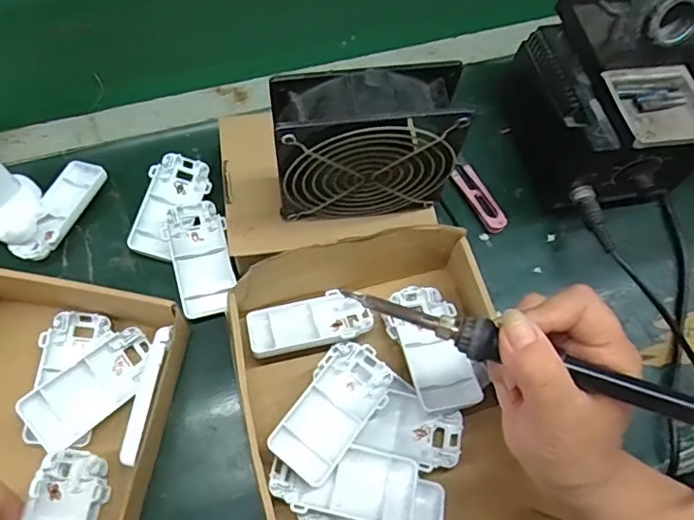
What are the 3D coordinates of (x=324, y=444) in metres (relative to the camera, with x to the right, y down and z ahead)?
(-0.016, 0.123, 0.359)

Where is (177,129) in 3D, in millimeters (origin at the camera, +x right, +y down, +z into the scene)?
(-157, -121, 482)

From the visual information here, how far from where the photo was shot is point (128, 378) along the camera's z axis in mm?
390

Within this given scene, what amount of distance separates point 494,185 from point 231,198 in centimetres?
25.1

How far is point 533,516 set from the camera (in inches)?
15.51

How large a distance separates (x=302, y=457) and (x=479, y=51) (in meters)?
0.423

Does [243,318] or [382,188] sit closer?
[382,188]

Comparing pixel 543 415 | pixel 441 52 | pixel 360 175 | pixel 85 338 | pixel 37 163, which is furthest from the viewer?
pixel 441 52

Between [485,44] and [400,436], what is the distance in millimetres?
385

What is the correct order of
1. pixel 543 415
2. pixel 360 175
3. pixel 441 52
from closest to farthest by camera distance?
pixel 543 415
pixel 360 175
pixel 441 52

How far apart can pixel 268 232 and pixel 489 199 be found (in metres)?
0.205

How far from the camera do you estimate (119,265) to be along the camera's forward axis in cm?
43.3

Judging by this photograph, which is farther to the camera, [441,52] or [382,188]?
[441,52]

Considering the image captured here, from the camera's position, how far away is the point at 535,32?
47.8cm

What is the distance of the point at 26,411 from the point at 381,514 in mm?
243

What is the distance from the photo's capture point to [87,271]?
1.413ft

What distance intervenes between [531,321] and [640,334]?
0.799 feet

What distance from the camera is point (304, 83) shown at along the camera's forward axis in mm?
321

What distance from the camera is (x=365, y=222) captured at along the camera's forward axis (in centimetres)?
41.3

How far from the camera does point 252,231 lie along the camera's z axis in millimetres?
407

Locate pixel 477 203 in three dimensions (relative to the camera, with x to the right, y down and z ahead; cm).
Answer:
(11.5, -5.1, 48.7)

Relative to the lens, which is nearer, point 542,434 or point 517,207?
point 542,434

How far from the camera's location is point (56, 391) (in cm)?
35.8
